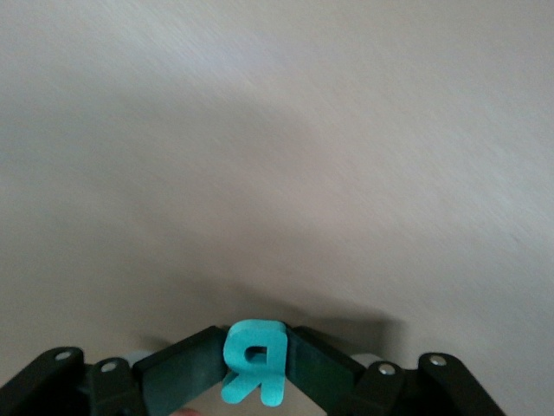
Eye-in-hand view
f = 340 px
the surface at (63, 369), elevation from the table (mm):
47
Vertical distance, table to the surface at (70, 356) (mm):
42
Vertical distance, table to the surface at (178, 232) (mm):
0
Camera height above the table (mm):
130
